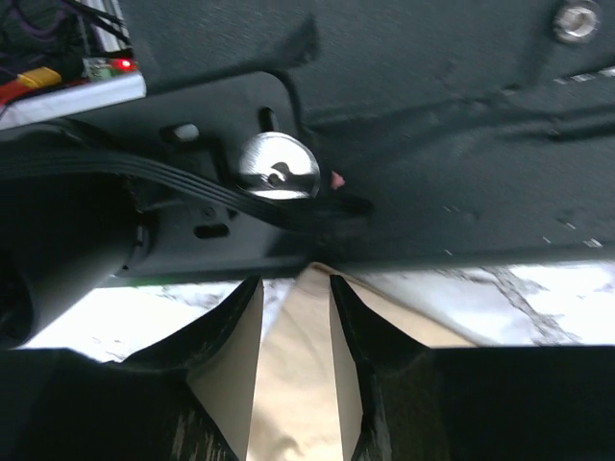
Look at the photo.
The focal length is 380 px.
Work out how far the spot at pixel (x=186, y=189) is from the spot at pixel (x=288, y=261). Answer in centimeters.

~5.1 centimeters

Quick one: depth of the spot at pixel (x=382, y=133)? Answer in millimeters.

~129 millimeters

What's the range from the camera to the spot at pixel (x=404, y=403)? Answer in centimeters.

~4.3 centimeters

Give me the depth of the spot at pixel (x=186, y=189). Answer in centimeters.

~15.0 centimeters

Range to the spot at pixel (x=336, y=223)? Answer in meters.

~0.142 meters

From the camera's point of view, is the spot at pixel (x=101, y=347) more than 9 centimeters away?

yep

